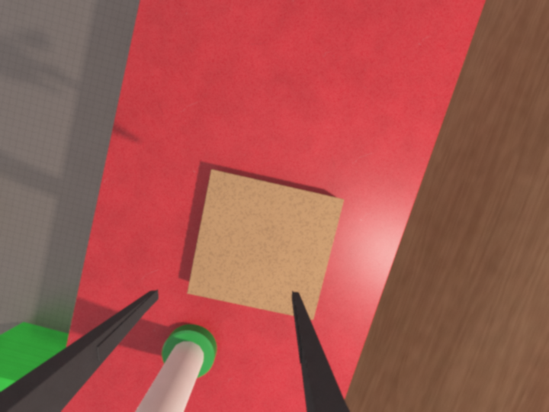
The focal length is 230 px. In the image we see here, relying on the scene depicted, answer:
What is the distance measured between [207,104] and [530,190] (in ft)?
2.191

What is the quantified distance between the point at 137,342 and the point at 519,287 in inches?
28.84

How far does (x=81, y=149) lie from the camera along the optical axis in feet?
3.841

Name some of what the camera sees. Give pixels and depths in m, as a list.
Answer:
- box (263, 243): 0.346 m

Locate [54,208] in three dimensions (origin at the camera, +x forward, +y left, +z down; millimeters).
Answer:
(1201, 1171, 14)

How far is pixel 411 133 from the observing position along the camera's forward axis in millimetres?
366

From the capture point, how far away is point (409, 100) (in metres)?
0.361

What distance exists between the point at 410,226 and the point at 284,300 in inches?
26.54

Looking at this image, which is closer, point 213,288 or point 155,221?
point 213,288

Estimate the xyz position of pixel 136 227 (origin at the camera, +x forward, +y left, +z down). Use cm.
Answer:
(37.9, 23.3, 3.7)

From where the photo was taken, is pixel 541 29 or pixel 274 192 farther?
pixel 541 29

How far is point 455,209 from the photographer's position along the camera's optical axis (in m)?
0.648

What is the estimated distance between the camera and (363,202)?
0.377 meters

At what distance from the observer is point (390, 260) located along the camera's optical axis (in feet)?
1.270

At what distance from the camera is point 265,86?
0.357 meters

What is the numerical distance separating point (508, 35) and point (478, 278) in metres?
0.687

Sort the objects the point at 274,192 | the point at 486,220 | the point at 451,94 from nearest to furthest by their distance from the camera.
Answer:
1. the point at 274,192
2. the point at 451,94
3. the point at 486,220

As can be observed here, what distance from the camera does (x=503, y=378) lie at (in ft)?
1.408
